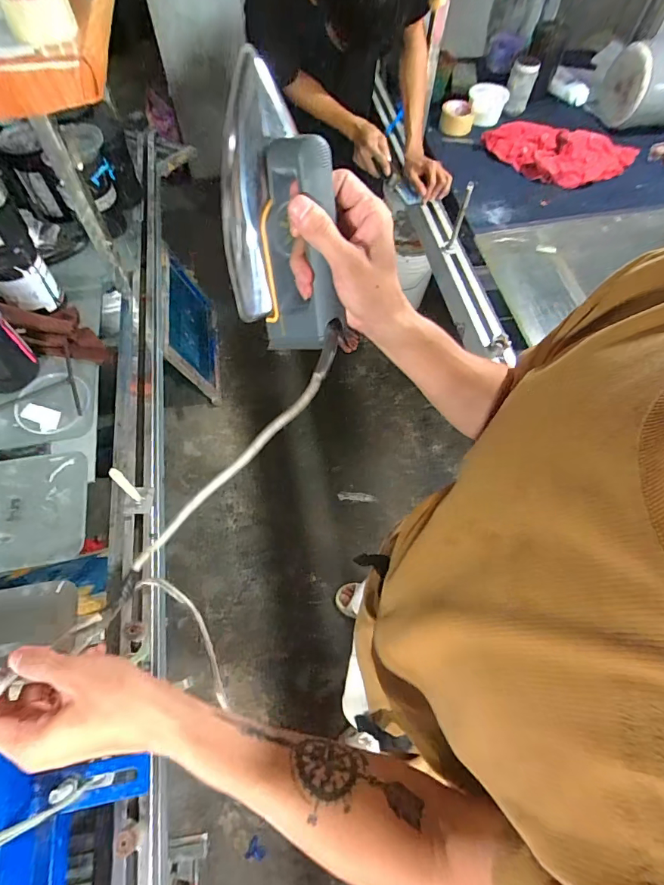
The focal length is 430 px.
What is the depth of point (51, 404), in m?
0.800
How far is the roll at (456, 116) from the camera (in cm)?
123.4
